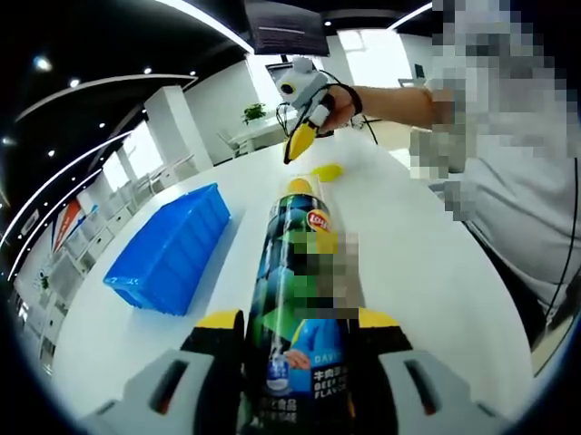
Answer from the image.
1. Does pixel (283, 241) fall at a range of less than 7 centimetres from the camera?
nope
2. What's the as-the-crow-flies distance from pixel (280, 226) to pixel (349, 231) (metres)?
0.108 metres
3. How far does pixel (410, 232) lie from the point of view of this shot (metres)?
0.194 metres
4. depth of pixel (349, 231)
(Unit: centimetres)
23.0 centimetres
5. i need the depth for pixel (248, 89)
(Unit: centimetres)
367.8 centimetres
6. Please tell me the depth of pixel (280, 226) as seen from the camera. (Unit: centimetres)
15.5 centimetres
